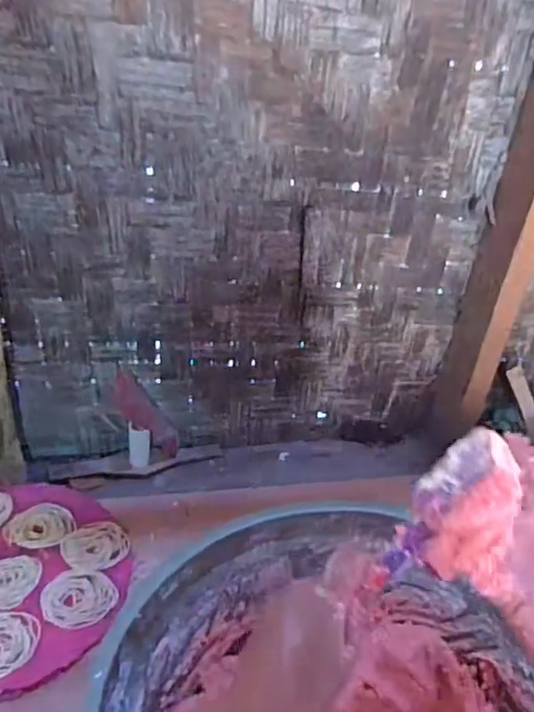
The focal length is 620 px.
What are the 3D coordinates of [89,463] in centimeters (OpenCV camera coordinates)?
(-28.5, 18.0, 101.3)

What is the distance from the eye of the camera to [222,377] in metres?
1.014

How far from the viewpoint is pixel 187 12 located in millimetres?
737

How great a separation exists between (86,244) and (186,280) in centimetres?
14.0

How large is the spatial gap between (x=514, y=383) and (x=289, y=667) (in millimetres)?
792

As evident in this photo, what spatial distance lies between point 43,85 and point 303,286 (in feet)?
1.339

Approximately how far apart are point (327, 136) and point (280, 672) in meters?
0.676

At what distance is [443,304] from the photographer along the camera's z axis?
3.282ft

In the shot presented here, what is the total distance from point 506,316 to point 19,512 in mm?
732

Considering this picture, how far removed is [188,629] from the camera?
1.863ft

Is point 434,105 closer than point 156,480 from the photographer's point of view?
Yes

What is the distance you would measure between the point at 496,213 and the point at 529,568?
0.639 metres

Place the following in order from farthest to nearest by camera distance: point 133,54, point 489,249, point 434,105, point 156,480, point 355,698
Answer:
point 156,480 > point 489,249 > point 434,105 > point 133,54 > point 355,698

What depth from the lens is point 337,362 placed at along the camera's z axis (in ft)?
3.398

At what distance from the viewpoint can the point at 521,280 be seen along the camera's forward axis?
2.861 feet

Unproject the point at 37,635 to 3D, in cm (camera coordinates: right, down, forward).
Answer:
(-24.6, 30.4, 65.7)

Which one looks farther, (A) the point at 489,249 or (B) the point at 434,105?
(A) the point at 489,249

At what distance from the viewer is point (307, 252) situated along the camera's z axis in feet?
2.970

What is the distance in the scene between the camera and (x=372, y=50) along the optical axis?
2.586ft

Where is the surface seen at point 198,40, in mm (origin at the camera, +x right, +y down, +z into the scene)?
(-73, -350, 754)

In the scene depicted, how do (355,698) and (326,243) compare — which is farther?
(326,243)

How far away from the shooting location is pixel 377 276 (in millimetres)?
967

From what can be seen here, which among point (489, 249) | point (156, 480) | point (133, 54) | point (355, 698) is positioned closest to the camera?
point (355, 698)
